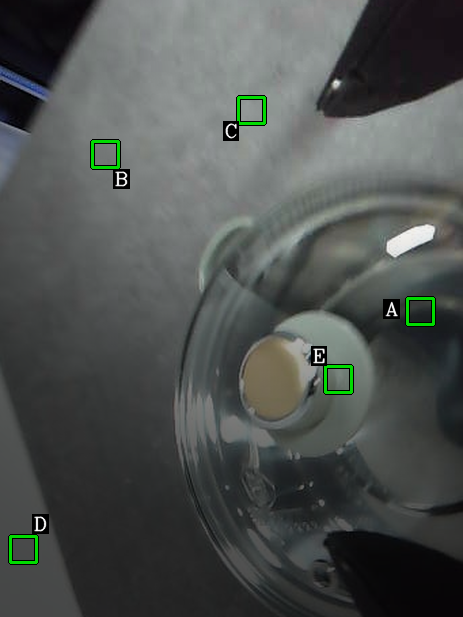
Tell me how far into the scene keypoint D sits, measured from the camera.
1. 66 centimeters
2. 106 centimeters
1.

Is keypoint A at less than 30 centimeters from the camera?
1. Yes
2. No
2.

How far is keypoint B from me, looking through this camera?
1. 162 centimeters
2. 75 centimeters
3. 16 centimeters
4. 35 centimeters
2.

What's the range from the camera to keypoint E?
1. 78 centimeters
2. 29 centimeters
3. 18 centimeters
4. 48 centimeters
2.

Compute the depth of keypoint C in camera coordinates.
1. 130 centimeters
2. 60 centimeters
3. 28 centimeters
2.

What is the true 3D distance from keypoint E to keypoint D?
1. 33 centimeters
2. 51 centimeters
2.

